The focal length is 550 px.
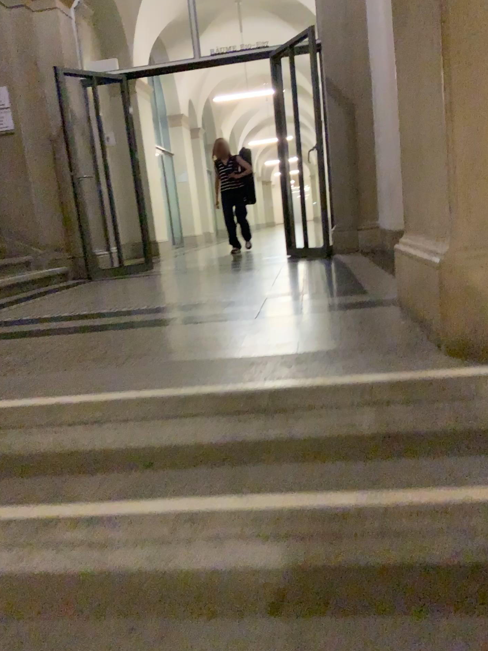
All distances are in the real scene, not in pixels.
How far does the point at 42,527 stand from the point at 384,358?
95 centimetres

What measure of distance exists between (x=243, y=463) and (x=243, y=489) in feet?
0.43

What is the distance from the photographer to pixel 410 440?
4.41ft

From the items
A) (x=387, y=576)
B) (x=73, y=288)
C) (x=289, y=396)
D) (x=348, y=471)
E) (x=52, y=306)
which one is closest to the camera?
(x=387, y=576)

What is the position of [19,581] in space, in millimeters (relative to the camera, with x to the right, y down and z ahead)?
(-496, 566, 1217)

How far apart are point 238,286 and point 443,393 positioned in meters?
1.93

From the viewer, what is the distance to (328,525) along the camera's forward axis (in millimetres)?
1120

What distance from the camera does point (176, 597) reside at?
1.11m

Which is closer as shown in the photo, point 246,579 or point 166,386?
point 246,579

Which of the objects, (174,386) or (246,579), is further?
(174,386)

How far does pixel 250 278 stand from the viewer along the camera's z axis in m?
3.47

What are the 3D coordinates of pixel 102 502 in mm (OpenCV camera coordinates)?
(-312, 387, 1206)

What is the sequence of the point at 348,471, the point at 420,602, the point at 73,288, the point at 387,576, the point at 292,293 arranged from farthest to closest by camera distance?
the point at 73,288 > the point at 292,293 > the point at 348,471 > the point at 387,576 > the point at 420,602

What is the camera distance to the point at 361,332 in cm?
181

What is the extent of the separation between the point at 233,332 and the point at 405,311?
0.65 meters

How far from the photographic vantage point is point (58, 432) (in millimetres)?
1515

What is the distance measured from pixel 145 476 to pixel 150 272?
311cm

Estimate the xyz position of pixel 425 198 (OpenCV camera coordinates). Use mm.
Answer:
(618, -432, 1857)

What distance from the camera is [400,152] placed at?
1.97 m

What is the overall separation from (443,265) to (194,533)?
95cm

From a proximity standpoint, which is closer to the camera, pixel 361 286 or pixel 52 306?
pixel 361 286

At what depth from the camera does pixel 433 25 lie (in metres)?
1.49

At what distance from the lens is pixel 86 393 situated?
149cm
